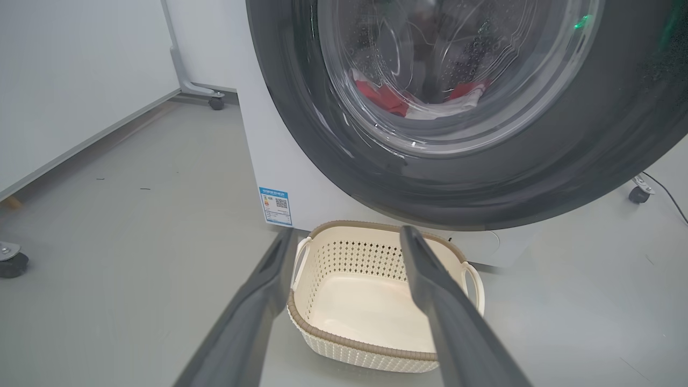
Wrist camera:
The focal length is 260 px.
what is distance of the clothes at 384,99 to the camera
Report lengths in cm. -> Estimated at 41.6 cm.
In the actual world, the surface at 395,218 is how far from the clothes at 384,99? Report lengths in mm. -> My estimate is 190 mm.
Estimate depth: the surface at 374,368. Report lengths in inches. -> It's 16.0 in away.
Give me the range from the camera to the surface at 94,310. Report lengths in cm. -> It's 46.6 cm away.
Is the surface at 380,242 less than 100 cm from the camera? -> yes
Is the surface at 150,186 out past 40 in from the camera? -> no
